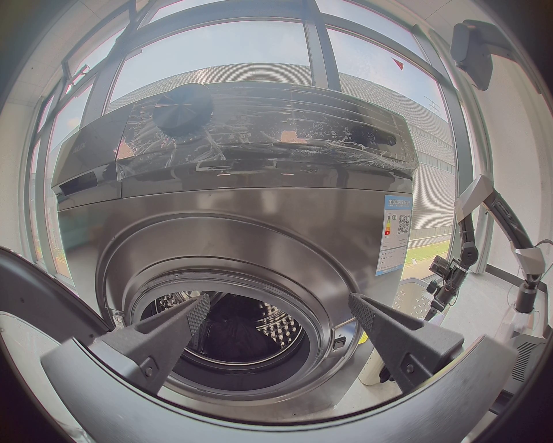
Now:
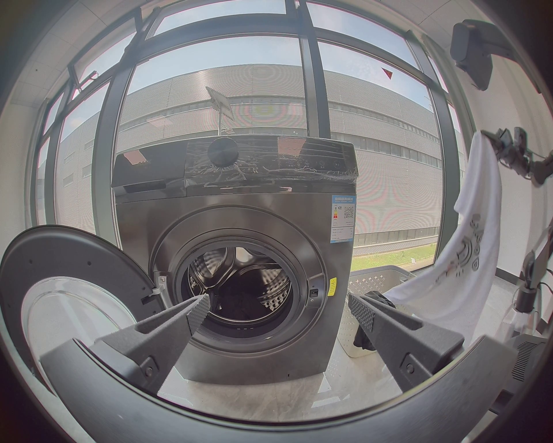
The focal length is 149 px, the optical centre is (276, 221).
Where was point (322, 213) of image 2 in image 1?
[369, 226]
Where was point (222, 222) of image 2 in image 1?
[182, 247]
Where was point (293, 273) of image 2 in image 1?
[314, 324]
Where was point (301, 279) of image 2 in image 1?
[324, 330]
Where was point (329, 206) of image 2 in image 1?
[380, 213]
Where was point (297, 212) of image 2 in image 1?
[329, 226]
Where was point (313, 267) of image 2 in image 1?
[343, 308]
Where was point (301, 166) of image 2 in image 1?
[339, 137]
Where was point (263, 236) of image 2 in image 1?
[262, 273]
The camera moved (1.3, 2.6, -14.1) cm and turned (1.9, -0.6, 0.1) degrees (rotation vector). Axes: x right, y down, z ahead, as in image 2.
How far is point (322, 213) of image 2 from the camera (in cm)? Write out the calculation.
Match in image 1: (369, 226)
Lens distortion: too large to triangulate
Estimated depth ≈ 28.7 cm
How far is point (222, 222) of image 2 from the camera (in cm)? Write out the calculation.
Match in image 1: (182, 247)
Lens distortion: too large to triangulate
Estimated depth ≈ 26.4 cm
